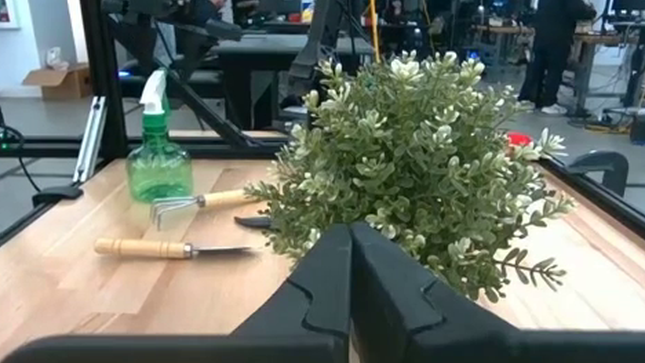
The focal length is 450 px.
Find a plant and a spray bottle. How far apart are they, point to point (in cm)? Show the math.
Plant: pixel (403, 162), depth ~ 24.3 cm
Spray bottle: pixel (159, 162), depth ~ 56.6 cm
Offset in the image plane ~ 23.9 cm
Depth offset = 56.6 - 24.3 = 32.3 cm
Straight-line distance = sqrt(offset in the image plane**2 + depth offset**2) = sqrt(23.9**2 + 32.3**2) = 40.2 cm
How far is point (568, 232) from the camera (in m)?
0.518
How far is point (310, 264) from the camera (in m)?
0.080
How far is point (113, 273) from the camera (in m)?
0.438
